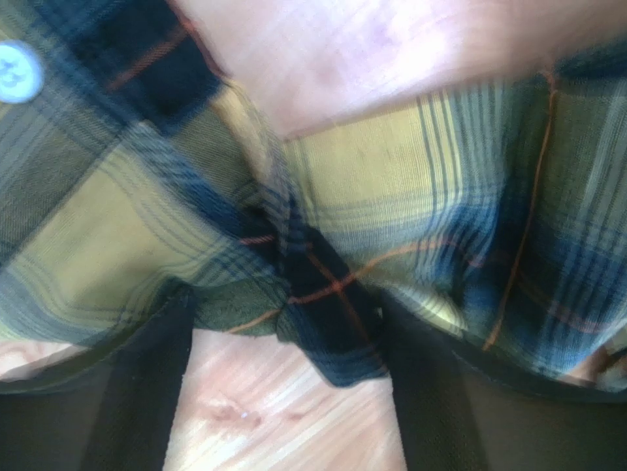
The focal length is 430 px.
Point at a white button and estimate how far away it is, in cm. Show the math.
Pixel: (9, 69)
Opposite edges: (9, 40), (9, 103)
Size in pixels = 103 - 40 = 63 px
Actual size: about 1.5 cm
Distance from the camera = focal length * actual size / size in pixels = 430 * 1.5 / 63 = 10.2 cm
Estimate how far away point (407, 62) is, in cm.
13.0
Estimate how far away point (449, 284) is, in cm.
16.5
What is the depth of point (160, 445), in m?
0.107
